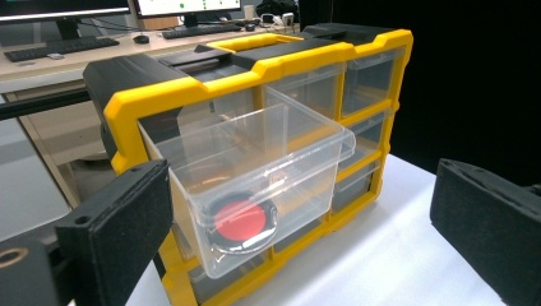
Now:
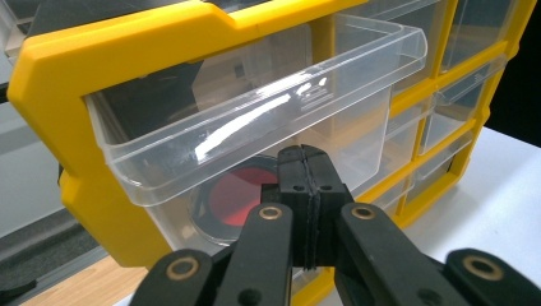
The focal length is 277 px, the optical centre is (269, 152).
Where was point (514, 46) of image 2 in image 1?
[396, 102]
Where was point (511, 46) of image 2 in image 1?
[393, 102]
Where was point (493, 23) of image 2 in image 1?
[377, 88]
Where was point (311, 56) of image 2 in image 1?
[253, 103]
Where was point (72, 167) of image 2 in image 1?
[125, 152]
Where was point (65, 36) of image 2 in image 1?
[133, 93]
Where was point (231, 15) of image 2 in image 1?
[207, 85]
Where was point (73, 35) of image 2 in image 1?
[137, 92]
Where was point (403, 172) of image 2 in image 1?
hidden
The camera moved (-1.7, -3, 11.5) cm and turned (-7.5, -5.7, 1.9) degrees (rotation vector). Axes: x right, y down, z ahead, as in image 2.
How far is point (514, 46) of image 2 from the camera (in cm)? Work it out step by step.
Same point in image 1: (396, 102)
Lens distortion: small
With the camera's turn undone = (396, 102) rotated by (7.5, 5.7, -1.9) degrees = (434, 54)
Disparity in x = 434 − 514 = -80 px
Pixels from centre = 434 − 269 = 165 px
Depth = (focal length × move right − pixels from centre × move ahead) ÷ disparity = (277 × (-1.7) − 165 × 11.5) ÷ (-80) = (-470.9 − 1897.5) ÷ (-80) = -2368.4 ÷ (-80) = 29.6 cm
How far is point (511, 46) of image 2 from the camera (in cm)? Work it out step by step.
Same point in image 1: (393, 102)
Lens distortion: small
With the camera's turn undone = (393, 102) rotated by (7.5, 5.7, -1.9) degrees = (430, 55)
Disparity in x = 430 − 511 = -81 px
Pixels from centre = 430 − 269 = 161 px
Depth = (focal length × move right − pixels from centre × move ahead) ÷ disparity = (277 × (-1.7) − 161 × 11.5) ÷ (-81) = (-470.9 − 1851.5) ÷ (-81) = -2322.4 ÷ (-81) = 28.7 cm
